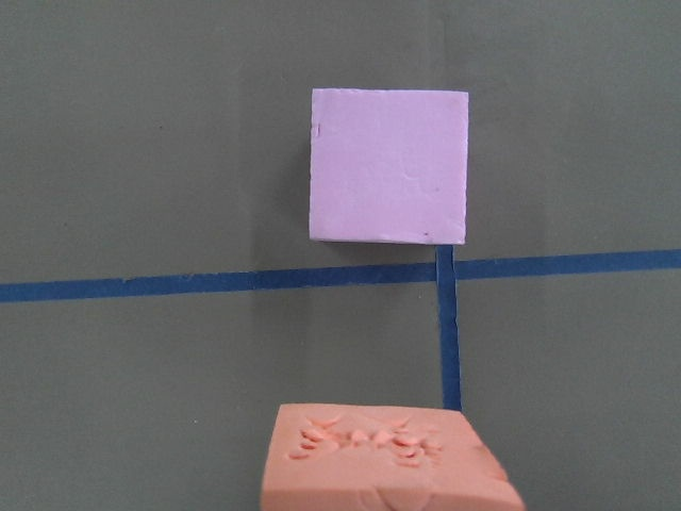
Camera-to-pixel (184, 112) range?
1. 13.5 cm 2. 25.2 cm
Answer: 2
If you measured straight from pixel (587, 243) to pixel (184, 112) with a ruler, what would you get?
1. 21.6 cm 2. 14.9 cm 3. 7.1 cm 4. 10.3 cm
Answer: 1
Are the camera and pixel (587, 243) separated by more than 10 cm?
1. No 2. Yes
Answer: 2
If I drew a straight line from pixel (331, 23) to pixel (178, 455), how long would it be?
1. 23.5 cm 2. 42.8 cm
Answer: 1
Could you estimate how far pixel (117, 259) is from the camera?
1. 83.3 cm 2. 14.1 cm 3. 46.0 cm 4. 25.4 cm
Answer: 4
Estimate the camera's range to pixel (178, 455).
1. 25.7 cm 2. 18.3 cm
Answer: 1
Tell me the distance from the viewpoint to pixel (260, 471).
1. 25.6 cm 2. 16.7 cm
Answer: 1
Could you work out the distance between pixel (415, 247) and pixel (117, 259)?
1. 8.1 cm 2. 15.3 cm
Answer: 2
